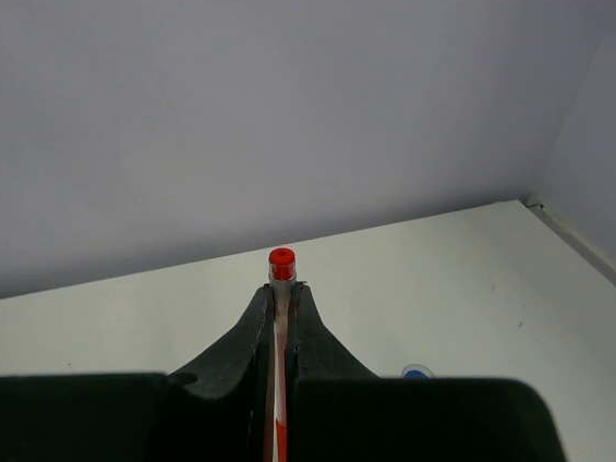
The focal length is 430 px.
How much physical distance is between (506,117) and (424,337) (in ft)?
0.935

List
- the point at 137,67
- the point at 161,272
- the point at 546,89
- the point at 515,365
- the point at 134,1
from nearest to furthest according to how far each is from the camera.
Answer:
1. the point at 134,1
2. the point at 137,67
3. the point at 515,365
4. the point at 161,272
5. the point at 546,89

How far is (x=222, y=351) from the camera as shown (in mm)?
89

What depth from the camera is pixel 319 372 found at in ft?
0.249

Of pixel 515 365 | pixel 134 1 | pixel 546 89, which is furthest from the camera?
pixel 546 89

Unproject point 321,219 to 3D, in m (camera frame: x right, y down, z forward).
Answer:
(0.015, -0.013, 0.518)

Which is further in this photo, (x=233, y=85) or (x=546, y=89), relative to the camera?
(x=546, y=89)

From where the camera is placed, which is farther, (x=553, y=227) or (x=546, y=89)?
(x=553, y=227)

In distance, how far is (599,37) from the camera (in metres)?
0.485

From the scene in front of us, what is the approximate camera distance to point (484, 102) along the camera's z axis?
48.7 centimetres

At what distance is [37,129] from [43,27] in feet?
0.274

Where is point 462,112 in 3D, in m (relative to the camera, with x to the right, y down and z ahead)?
(0.173, -0.132, 0.486)

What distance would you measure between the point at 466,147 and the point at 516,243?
0.128 metres

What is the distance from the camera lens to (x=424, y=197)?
21.62 inches

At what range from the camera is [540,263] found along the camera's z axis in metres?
0.488

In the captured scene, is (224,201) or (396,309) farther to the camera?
(224,201)

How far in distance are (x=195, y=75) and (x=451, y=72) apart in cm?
25.9

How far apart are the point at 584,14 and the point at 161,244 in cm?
51.3

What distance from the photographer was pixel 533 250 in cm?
50.4

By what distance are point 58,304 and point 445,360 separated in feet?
1.233

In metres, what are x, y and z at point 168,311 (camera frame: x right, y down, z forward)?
(-0.137, 0.079, 0.418)

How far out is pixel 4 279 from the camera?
1.434 ft

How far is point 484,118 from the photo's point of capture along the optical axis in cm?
50.0
